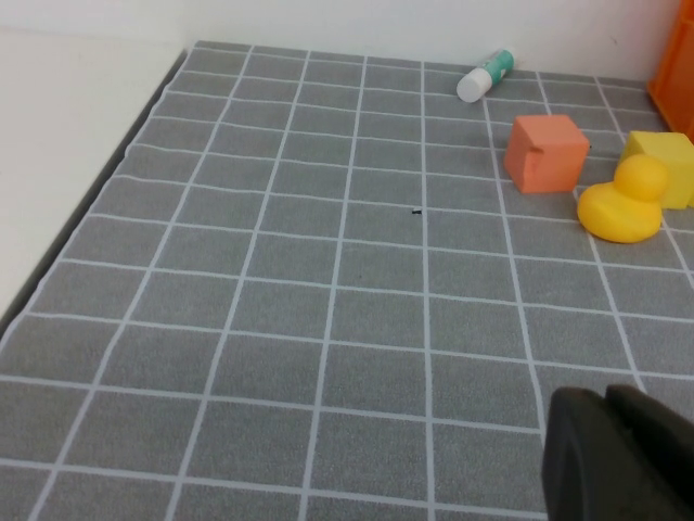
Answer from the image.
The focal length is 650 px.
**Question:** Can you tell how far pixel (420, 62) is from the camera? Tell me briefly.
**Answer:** Measured from the camera, pixel (420, 62) is 22.9 in away.

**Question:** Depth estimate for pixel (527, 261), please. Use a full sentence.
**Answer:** Relative to the camera, pixel (527, 261) sits at a depth of 14.8 in.

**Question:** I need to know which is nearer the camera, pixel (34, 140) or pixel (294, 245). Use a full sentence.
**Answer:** In this photo, of pixel (34, 140) and pixel (294, 245), the one closer to the camera is pixel (294, 245).

